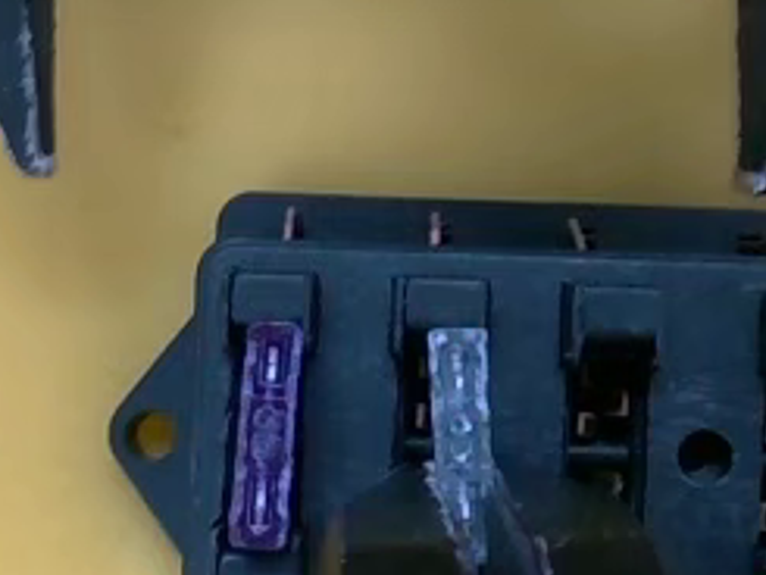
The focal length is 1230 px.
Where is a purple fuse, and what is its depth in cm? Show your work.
Pixel: (273, 357)
Opposite edges: (259, 552), (272, 324)
Apparent span = sqrt((272 - 259)**2 + (552 - 324)**2) = 228 px
Actual span ~ 1.9 cm
Depth = focal length * actual span / apparent span = 1230 * 1.9 / 228 = 10.2 cm
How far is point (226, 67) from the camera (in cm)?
13.5
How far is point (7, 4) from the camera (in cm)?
10.6
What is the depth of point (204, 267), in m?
0.107
